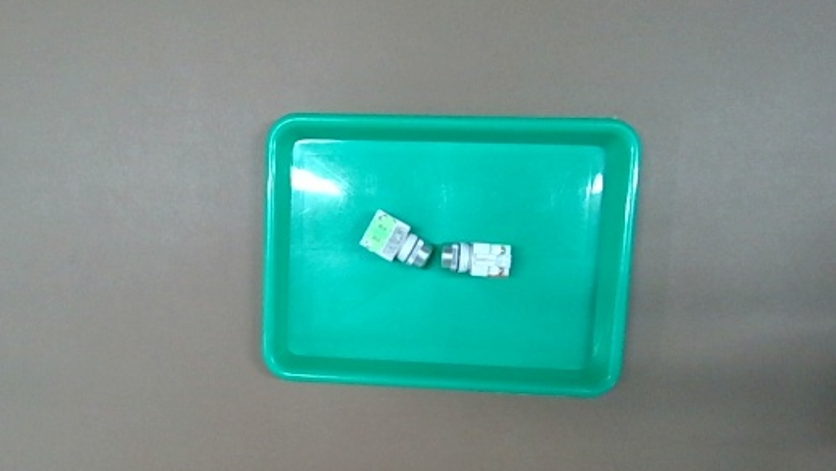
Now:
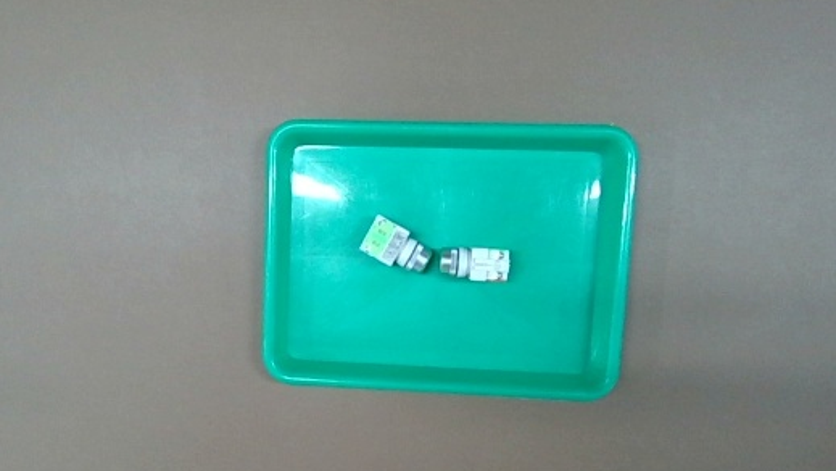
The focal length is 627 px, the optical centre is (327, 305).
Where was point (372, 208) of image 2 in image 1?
[373, 203]
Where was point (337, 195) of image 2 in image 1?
[337, 190]
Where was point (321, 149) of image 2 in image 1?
[321, 143]
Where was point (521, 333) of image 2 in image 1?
[522, 328]
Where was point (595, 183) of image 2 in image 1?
[597, 177]
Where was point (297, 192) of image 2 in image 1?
[296, 187]
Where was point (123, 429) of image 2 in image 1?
[122, 426]
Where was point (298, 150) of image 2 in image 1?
[298, 144]
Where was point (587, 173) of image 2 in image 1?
[589, 167]
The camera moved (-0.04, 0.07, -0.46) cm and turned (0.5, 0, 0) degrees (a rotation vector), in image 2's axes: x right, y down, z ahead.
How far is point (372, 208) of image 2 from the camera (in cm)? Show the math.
In image 1: (373, 203)
Lens distortion: small
Corrected for the turn = (373, 203) rotated by (-0.5, 0, 0) degrees = (373, 209)
Parallax in x = 373 - 372 = 1 px, too small to triangulate
Estimated depth ~ 60.7 cm
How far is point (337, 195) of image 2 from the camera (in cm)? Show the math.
In image 1: (337, 190)
Lens distortion: small
Corrected for the turn = (337, 190) rotated by (-0.5, 0, 0) degrees = (337, 196)
Parallax in y = 196 - 195 = 1 px, too small to triangulate
Estimated depth ~ 60.8 cm
